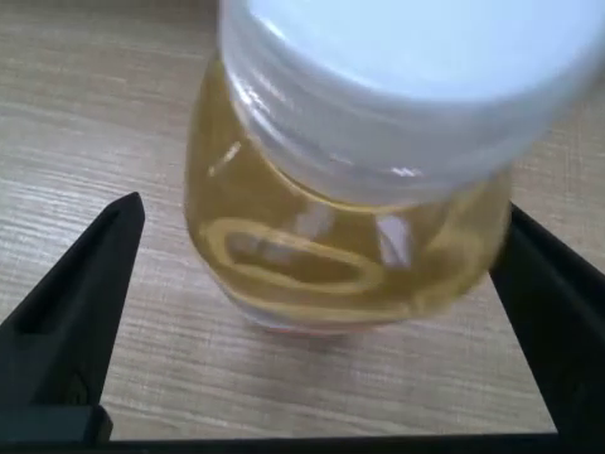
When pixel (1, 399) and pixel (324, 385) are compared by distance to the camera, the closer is pixel (1, 399).
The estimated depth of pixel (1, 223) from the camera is 20 cm.
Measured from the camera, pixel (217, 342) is 20 cm away.
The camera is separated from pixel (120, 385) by 18 cm.
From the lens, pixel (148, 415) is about 18 cm away.
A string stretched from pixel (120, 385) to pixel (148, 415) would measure 2 cm.
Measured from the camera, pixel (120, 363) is 19 cm away.
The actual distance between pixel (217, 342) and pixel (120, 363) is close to 5 cm.
